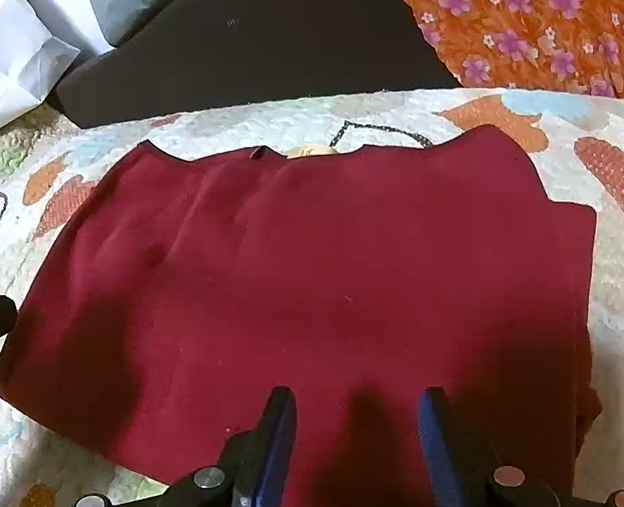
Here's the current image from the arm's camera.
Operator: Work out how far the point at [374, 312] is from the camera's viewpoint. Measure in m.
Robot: 0.20
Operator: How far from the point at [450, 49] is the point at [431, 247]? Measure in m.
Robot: 0.28
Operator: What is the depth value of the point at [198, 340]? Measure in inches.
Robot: 8
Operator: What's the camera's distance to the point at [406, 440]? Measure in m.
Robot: 0.15
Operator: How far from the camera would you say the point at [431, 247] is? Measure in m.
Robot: 0.22
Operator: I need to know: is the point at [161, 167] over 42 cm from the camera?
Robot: no
